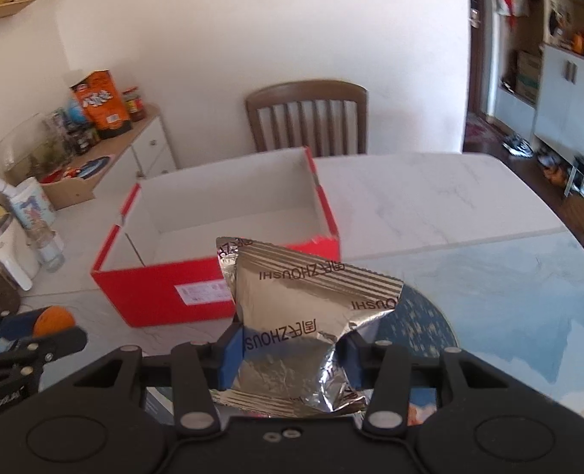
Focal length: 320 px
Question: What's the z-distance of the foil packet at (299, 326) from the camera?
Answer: About 11.2 centimetres

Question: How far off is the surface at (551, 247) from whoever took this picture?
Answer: About 37.3 centimetres

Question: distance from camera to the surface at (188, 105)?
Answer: About 111.7 centimetres

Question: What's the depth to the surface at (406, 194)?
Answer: About 51.0 centimetres

